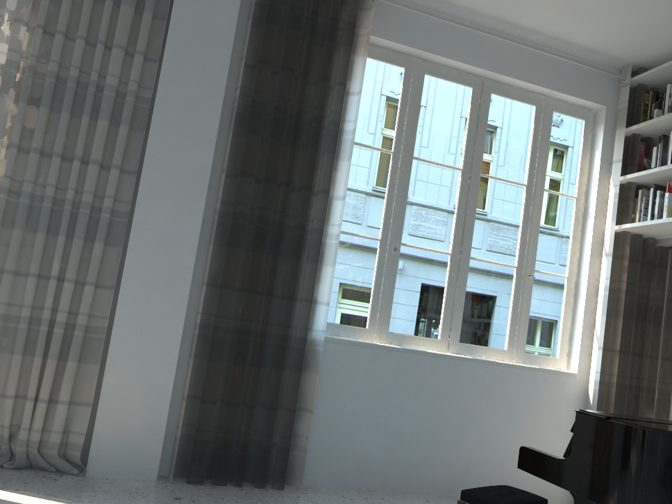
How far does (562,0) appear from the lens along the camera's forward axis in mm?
3928

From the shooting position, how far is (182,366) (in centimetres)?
357

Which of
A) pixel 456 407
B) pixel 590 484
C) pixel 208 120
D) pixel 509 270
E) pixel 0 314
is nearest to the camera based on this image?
pixel 590 484

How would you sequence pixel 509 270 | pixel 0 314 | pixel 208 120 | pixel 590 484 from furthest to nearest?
pixel 509 270, pixel 208 120, pixel 0 314, pixel 590 484

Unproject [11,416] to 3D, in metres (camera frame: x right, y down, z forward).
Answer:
(-1.69, 0.86, 3.18)

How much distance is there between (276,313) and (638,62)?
3.24 m

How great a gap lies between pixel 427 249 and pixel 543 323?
3.49ft

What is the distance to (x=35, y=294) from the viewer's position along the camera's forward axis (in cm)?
331

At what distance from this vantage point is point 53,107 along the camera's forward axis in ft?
11.2

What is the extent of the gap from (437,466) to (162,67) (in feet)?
9.88

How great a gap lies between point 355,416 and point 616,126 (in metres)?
2.87

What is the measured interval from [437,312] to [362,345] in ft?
2.10

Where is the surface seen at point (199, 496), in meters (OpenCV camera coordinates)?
(-0.72, 1.29, 3.22)

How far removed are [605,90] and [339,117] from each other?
219 cm

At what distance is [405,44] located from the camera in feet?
13.7

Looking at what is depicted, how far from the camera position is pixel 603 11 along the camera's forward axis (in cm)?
398

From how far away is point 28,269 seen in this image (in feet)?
10.9

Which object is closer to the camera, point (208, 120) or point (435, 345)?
point (208, 120)

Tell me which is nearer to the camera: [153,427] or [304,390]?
[153,427]

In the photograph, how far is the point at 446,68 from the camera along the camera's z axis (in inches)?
173

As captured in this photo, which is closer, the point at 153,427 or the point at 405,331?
the point at 153,427

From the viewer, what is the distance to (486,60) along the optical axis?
436 centimetres

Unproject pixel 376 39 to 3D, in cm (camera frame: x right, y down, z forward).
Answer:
(27, -142, 415)
